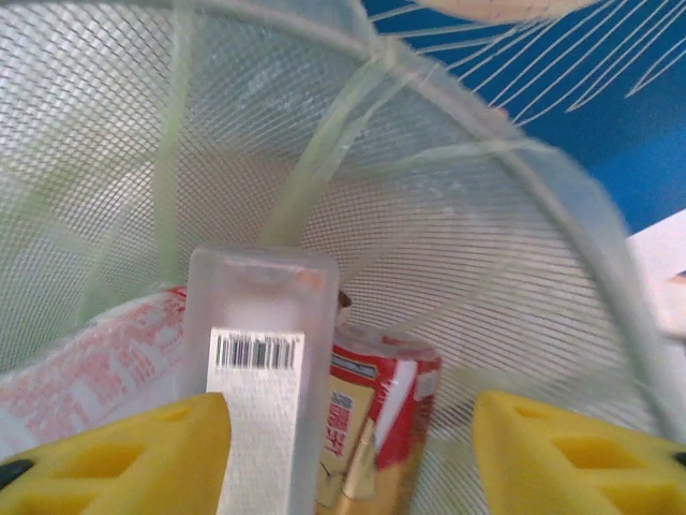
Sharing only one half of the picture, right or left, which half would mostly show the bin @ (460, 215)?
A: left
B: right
B: right
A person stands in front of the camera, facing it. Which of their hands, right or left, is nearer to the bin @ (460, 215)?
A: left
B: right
A: left
